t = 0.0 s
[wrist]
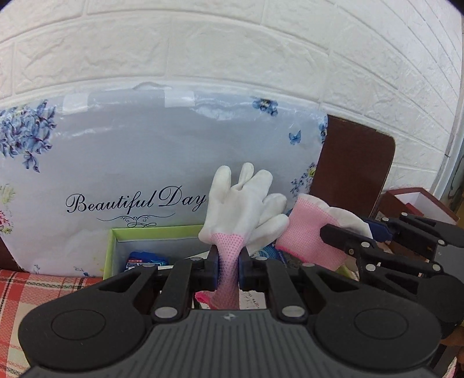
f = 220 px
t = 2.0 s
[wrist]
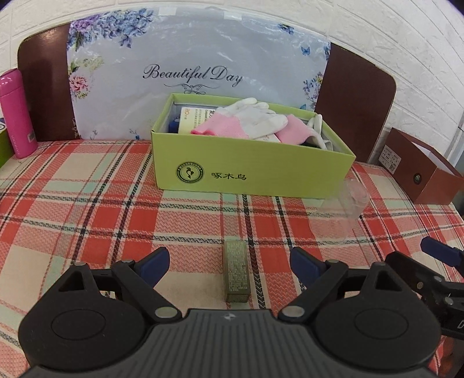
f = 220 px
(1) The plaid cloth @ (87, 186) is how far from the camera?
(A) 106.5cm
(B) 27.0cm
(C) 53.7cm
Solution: B
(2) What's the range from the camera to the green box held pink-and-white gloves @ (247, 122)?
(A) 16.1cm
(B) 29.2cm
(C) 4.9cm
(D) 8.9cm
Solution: B
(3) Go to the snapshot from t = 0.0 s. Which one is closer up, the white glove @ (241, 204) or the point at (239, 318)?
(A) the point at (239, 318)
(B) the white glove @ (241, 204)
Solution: A
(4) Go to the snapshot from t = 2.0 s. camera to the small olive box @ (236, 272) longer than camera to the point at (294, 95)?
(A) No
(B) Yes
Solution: A
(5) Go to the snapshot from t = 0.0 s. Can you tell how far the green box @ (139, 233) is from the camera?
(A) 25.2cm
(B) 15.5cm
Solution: A
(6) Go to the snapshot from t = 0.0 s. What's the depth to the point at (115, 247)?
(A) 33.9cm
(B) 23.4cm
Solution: B
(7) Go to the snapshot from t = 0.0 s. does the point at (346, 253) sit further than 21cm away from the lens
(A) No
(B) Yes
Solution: A
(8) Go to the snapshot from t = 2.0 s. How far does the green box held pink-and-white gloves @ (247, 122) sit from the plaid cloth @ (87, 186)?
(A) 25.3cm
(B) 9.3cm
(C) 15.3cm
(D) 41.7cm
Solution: A
